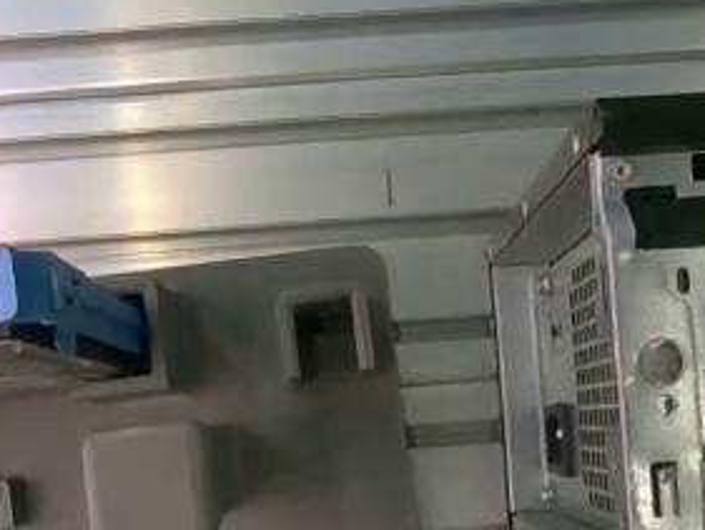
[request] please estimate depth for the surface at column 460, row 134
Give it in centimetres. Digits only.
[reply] 39.0
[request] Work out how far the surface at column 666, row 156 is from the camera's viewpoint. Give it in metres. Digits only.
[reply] 0.216
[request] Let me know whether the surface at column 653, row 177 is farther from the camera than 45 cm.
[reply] No.
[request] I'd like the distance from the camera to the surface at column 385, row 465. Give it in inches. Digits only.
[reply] 14.4
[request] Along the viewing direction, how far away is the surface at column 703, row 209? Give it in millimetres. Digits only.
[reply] 213
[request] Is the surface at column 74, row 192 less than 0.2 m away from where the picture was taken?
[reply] No.
